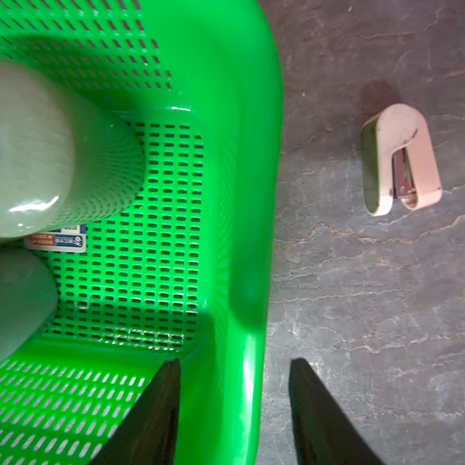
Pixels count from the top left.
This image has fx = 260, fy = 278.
Operator question: how far should I jog the arm left/right and up/down to center on the small pink-and-white stapler near (x=399, y=161)? A rough figure will do. Reply in plain English. -> The lateral and vertical move bringing the gripper in line with the small pink-and-white stapler near (x=399, y=161) is 11 centimetres right and 5 centimetres up.
How far to go forward till I'm level with the small pink-and-white stapler near (x=399, y=161)? A rough figure will do. Reply in plain English. -> Counting only the direction the gripper points, the small pink-and-white stapler near (x=399, y=161) is ahead of the jaw tips by 11 centimetres.
